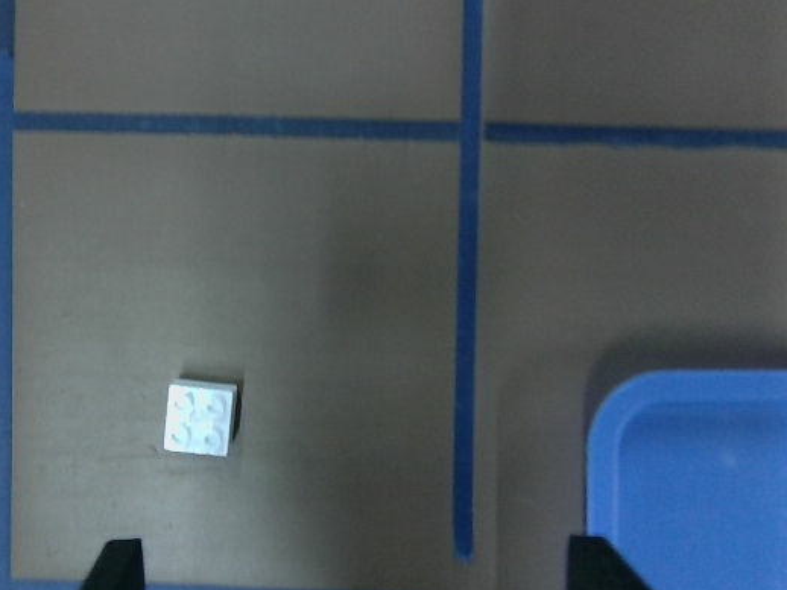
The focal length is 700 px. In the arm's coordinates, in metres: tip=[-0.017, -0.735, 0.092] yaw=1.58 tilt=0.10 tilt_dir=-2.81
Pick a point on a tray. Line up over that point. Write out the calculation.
Tray: pixel (689, 390)
Where the gripper would land: (345, 397)
Error right in the image ~ 0.159 m
Error up in the image ~ 0.006 m
Image right, in the arm's axes = (cos(yaw), sin(yaw)) = (cos(1.58), sin(1.58)) = (-0.009, 1.000)
Image up, in the arm's axes = (-sin(yaw), cos(yaw)) = (-1.000, -0.009)
Move = error right * image right + error up * image up = 0.159 * (-0.009, 1.000) + 0.006 * (-1.000, -0.009) = (-0.007, 0.159) m
Target = tip + move = (-0.017, -0.735) + (-0.007, 0.159) = (-0.024, -0.576) m
Length of the move = sqrt((-0.007)**2 + 0.159**2) = 0.159 m
Lined up before moving (within 0.02 m)? 0.159 >= 0.02, so no
